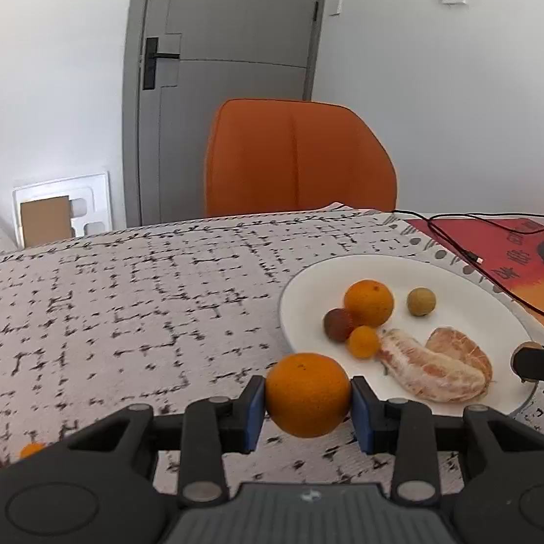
As the camera sees it, getting the small orange at (x=369, y=301) to the large orange at (x=306, y=390) takes a move of 47 millimeters to the left, 30 millimeters down and 157 millimeters back.
Carrying the white plate at (x=467, y=308) to the small orange at (x=369, y=301) means a horizontal move to the left in the frame.
Pushing the large orange at (x=306, y=390) to the white plate at (x=467, y=308) moves it, in depth from the camera, farther
The way the white plate at (x=467, y=308) must go, vertically in the frame, to land at the large orange at (x=306, y=390) is down.
